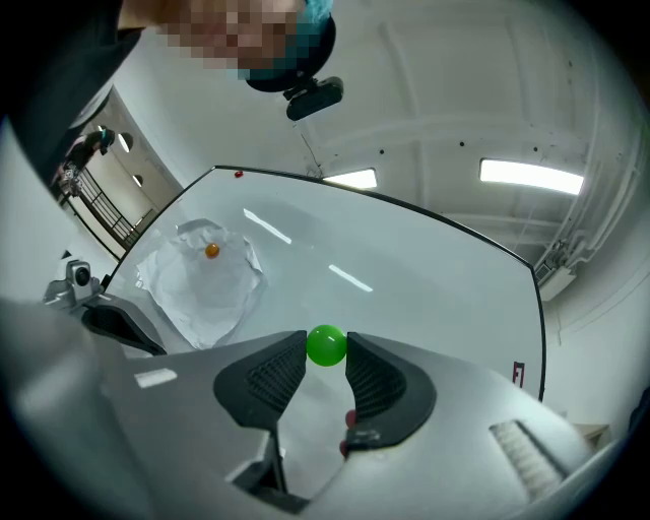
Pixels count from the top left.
1. What distance is there between point [211, 269] and the whiteboard located at [427, 274], in inches? A rough figure will do. Use a full sentence.
The whiteboard located at [427, 274] lies at a distance from point [211, 269] of about 16 inches.
2. I need to know which is nearer the camera, the whiteboard located at [427, 274] or point [415, 166]. Use a full sentence.
The whiteboard located at [427, 274] and point [415, 166] differ in depth, and the closer of them is the whiteboard located at [427, 274].
3. Which of point [436, 338] and point [211, 269] is at the front, depth-wise? Use a full sentence.
Of point [436, 338] and point [211, 269], the one in front from the camera's view is point [436, 338].
4. What's the z-distance of point [257, 152] from the camera, in inches? A rough figure will do. Use a full sentence.
Point [257, 152] sits 71 inches from the camera.
5. depth from camera for point [442, 164]
In inches, please. A rough figure will do. Use a full sentence.
The distance between the lens and point [442, 164] is 64 inches.
6. In this picture, how far from the camera is point [286, 267], in inches? A rough figure will do. Use a full sentence.
Point [286, 267] appears at a camera distance of 10 inches.
7. Is point [337, 273] out past 20 inches from the camera? Reply YES or NO.
NO
